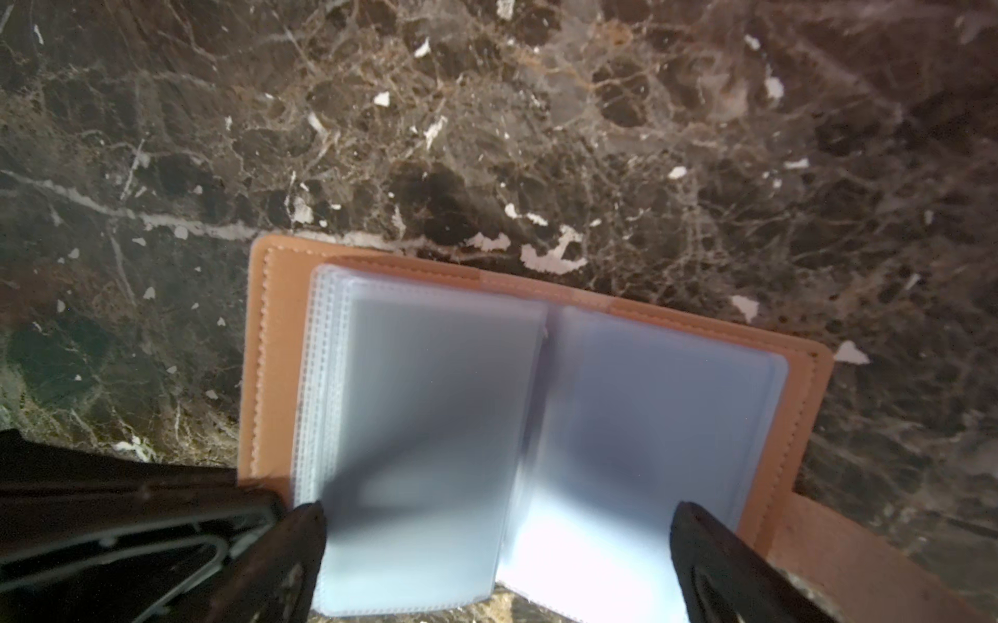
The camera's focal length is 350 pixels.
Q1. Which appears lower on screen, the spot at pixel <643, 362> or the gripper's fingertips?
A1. the gripper's fingertips

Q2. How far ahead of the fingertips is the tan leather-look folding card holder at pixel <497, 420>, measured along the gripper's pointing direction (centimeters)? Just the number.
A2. 1.8

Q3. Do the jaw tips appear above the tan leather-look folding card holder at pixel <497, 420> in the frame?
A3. no

